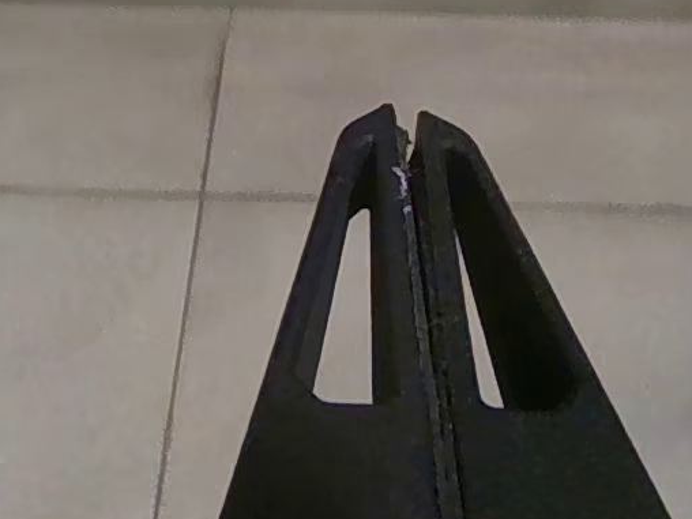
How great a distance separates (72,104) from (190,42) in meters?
0.138

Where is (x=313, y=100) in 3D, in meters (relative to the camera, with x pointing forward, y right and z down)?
(0.900, -0.033, -0.164)

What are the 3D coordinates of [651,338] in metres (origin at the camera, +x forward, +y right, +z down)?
(0.791, 0.264, 0.066)

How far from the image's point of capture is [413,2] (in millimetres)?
932

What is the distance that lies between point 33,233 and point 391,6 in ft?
1.422

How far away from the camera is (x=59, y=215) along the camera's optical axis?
0.844m

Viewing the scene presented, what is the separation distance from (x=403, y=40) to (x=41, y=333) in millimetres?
465

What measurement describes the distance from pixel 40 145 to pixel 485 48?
1.528 ft

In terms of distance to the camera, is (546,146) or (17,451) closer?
(17,451)

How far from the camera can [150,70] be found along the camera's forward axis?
917 millimetres

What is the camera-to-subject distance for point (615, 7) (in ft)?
3.034

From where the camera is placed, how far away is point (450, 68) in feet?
3.007

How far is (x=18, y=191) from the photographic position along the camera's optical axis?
33.69 inches

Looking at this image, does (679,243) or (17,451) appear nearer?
(17,451)

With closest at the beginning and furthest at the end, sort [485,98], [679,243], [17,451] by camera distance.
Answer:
1. [17,451]
2. [679,243]
3. [485,98]

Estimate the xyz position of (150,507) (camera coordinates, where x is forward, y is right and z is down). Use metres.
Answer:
(0.732, -0.156, 0.195)

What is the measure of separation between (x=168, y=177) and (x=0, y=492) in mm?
315

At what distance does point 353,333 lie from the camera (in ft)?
2.589

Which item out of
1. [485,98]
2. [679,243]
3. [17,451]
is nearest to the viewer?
[17,451]

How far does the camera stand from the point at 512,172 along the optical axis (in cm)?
86.1

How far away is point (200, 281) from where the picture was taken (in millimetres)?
817

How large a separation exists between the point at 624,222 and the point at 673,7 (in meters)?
0.256
